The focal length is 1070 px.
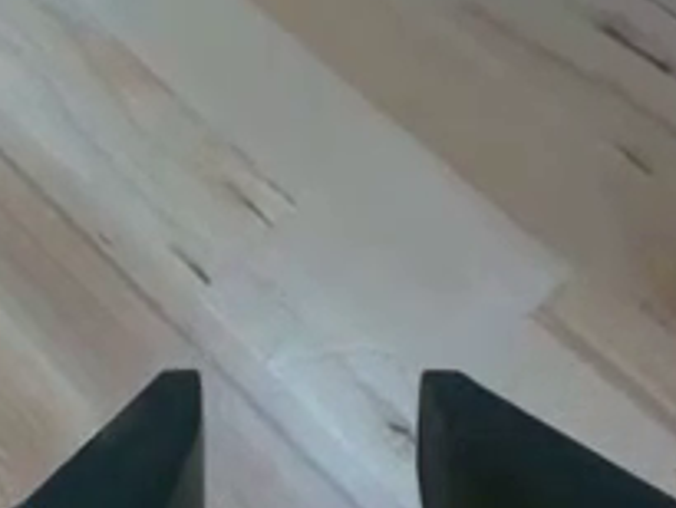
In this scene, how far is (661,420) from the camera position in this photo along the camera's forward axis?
312 millimetres

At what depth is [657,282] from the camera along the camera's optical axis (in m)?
0.330

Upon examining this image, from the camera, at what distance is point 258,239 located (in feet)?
1.059

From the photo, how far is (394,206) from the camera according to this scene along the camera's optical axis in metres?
0.332

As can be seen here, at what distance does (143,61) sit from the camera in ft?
1.133

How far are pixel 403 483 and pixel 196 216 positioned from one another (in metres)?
0.099

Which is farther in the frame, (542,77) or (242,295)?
(542,77)

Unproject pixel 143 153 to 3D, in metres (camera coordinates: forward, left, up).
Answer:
(0.331, 0.062, 0.032)

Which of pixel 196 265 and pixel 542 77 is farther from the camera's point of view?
pixel 542 77

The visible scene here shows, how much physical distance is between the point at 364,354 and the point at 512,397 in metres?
0.043

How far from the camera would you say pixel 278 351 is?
308 mm

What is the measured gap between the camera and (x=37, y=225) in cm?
31.7

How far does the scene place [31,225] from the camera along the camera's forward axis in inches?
12.45

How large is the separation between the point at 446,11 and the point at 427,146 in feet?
0.177

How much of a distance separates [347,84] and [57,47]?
96 mm

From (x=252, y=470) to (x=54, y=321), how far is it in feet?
0.234

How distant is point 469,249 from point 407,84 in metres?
0.061

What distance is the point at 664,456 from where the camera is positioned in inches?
12.10

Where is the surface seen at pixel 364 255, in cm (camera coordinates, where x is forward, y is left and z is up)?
(32.4, -0.7, 0.0)

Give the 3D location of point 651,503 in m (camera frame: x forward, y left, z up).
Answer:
(0.078, -0.022, -0.017)
